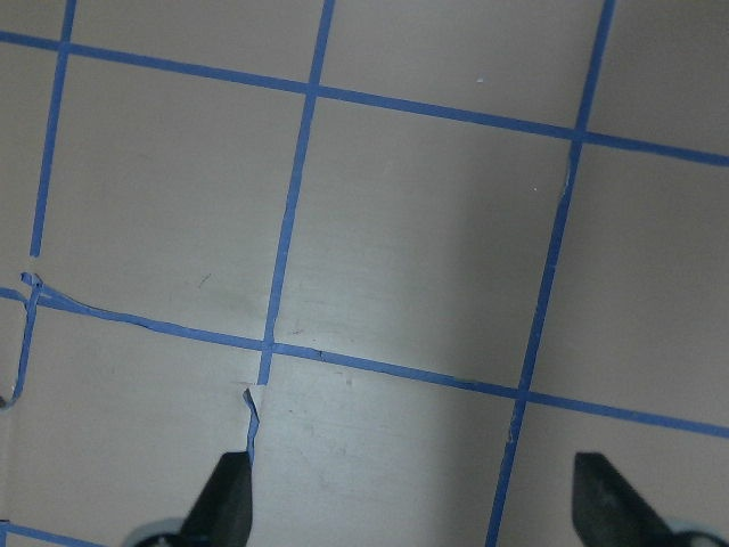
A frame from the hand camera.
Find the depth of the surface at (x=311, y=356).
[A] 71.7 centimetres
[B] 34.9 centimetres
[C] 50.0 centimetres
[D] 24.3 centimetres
C
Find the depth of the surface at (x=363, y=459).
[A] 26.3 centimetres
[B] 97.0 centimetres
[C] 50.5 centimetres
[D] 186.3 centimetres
C
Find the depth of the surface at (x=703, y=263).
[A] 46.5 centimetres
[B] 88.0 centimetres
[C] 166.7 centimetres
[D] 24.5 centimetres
A
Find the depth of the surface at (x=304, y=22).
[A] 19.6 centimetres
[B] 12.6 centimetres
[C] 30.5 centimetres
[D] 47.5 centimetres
D
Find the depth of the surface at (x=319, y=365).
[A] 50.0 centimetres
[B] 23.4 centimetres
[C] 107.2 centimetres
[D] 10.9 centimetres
A
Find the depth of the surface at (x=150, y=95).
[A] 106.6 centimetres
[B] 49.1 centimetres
B
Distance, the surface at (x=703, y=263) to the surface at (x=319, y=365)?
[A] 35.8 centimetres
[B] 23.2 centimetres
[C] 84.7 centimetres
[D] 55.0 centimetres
A
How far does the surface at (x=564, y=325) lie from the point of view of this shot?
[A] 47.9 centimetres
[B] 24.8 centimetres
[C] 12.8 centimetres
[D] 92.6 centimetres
A
